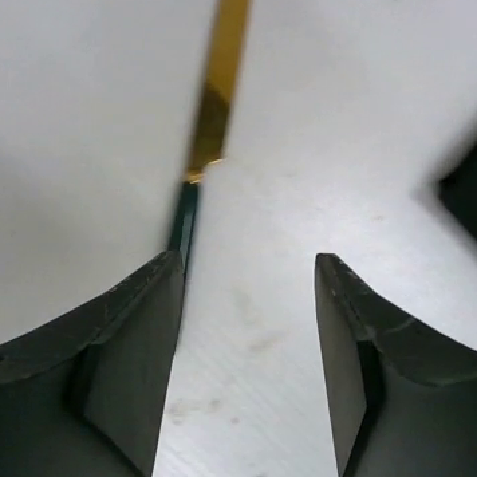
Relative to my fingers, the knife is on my left.
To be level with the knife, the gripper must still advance 14.8 cm.
